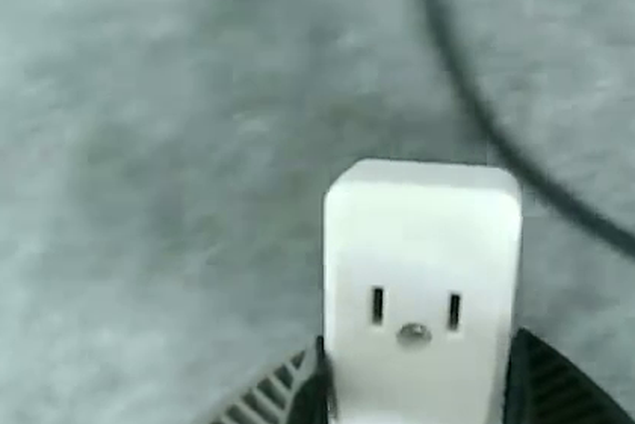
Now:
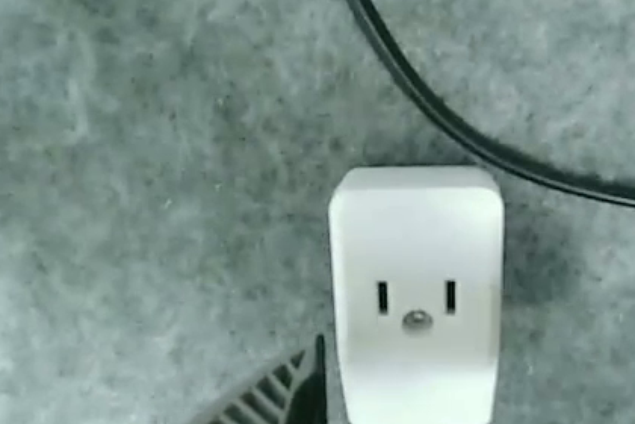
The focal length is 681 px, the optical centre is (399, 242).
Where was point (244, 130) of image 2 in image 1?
[336, 57]
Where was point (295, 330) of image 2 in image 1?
hidden
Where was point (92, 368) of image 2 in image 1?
[122, 275]
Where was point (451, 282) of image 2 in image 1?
moved
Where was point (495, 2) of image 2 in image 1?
out of view
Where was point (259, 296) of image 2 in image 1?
[308, 235]
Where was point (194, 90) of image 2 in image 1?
[298, 5]
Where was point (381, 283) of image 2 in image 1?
moved
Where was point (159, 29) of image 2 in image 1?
out of view
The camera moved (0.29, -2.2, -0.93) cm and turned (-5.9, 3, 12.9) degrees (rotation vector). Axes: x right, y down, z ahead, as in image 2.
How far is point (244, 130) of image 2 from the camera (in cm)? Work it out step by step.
Same point in image 1: (336, 57)
Lens distortion: small
Corrected for the turn = (336, 57) rotated by (5.9, -3, -12.9) degrees = (248, 2)
Parallax in y = 2 - 130 = -128 px
Pixels from centre = 2 - 242 = -240 px
Depth = (focal length × move down - pixels from centre × move ahead) / parallax = (681 × (-2.2) - (-240) × (-0.93)) / (-128) = (-1498.2 - 223.2) / (-128) = -1721.4 / (-128) = 13.4 cm
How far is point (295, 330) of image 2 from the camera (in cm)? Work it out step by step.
Same point in image 1: hidden, so can't triangulate
Depth by eye ≈ 14.9 cm
